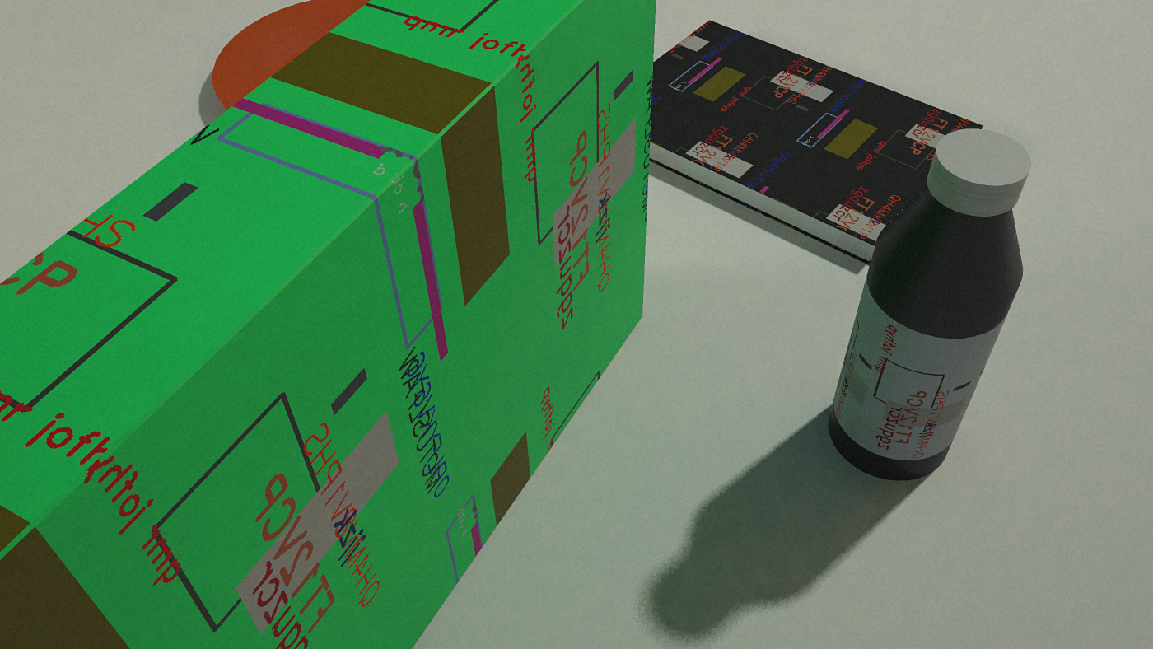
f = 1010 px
(1) From the bottle at (931, 309), how far is the book at (792, 136)?
(A) 717 mm (B) 493 mm (C) 340 mm (D) 234 mm
Solution: D
(2) Distance of the bottle at (931, 309) from the lens?
(A) 352 mm (B) 222 mm
Solution: A
(3) Compare the depth of point (317, 419) and the book at (792, 136). Which is farther?
(A) the book at (792, 136) (B) point (317, 419)
Solution: A
(4) Estimate depth: point (667, 628).
(A) 382 mm (B) 1936 mm (C) 657 mm (D) 1128 mm
Solution: A
(5) How far off is point (821, 267) from whoever took this picture?
(A) 260 mm (B) 513 mm
Solution: B
(6) Please determine whether point (156, 140) is closer to the camera than point (1129, 590).
(A) Yes (B) No
Solution: B
